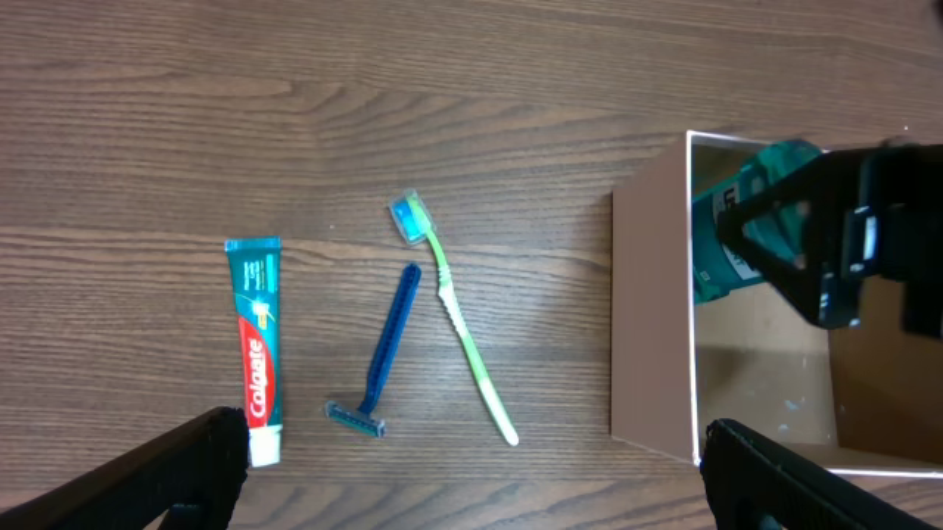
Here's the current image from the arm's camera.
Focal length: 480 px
As the camera sees it, are both 'the gripper isn't right of the toothpaste tube' and 'the toothpaste tube isn't left of the gripper' true?
Answer:
no
From the camera's perspective, should a hand pushing the toothpaste tube sideways away from the gripper start on its right or left side?
Answer:
right
